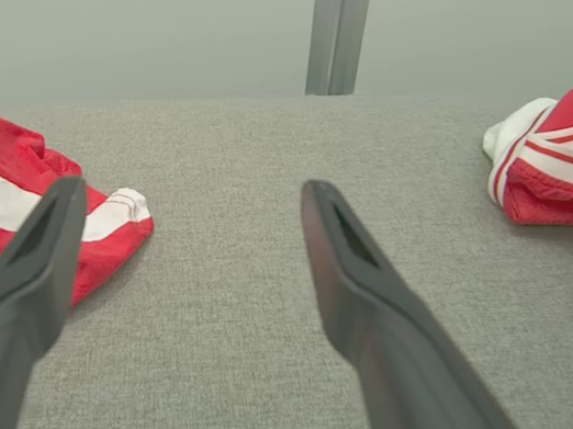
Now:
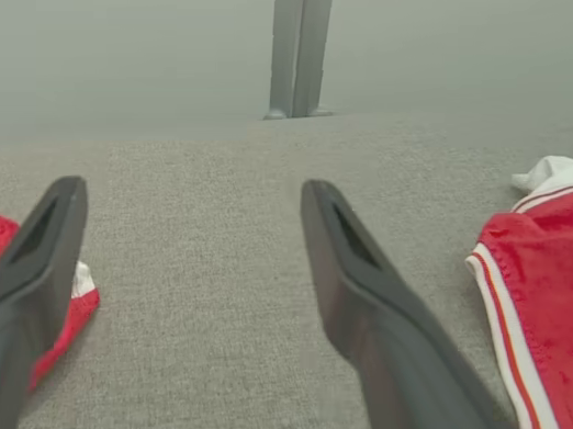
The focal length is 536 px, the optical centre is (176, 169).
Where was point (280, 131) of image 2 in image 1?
[317, 104]
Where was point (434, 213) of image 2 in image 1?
[459, 175]
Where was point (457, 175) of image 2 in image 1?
[483, 145]
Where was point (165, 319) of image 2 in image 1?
[211, 246]
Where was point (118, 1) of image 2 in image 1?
out of view
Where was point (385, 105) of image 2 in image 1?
[419, 96]
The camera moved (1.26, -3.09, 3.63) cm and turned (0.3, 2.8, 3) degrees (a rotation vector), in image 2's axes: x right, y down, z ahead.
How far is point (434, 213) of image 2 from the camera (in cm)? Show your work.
In image 1: (459, 175)
Lens distortion: small
Without the rotation = (459, 175) rotated by (-0.3, -2.8, -3) degrees = (426, 164)
Disparity in y = 164 - 213 = -49 px
Pixels from centre = 164 - 169 = -5 px
Depth = (focal length · move down - pixels from centre · move ahead) / disparity = (536 · (-3.09) - (-5) · 3.63) / (-49) = (-1656.24 - (-18.15)) / (-49) = -1638.09 / (-49) = 33.4 cm
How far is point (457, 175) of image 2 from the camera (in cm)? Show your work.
In image 1: (483, 145)
Lens distortion: small
Without the rotation = (483, 145) rotated by (-0.3, -2.8, -3) degrees = (448, 133)
Disparity in y = 133 - 175 = -42 px
Pixels from centre = 133 - 169 = -36 px
Depth = (focal length · move down - pixels from centre · move ahead) / disparity = (536 · (-3.09) - (-36) · 3.63) / (-42) = (-1656.24 - (-130.68)) / (-42) = -1525.56 / (-42) = 36.3 cm
